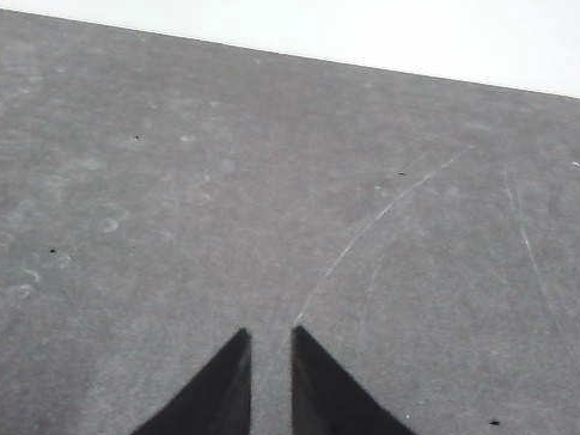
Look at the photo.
Input: Camera-to-point at (506, 399) range?
Output: 11.0in
Input: need distance the point at (287, 345) to the point at (328, 194)
Output: 6.4in
Input: Give me the range from the camera to the point at (403, 91).
Output: 25.5in
Input: What's the depth to the point at (328, 194)?
Output: 16.4in
Input: Quick one: depth of the point at (101, 173)?
Output: 15.1in
Input: Which is further into the scene, the point at (567, 400) or the point at (445, 86)?
Output: the point at (445, 86)
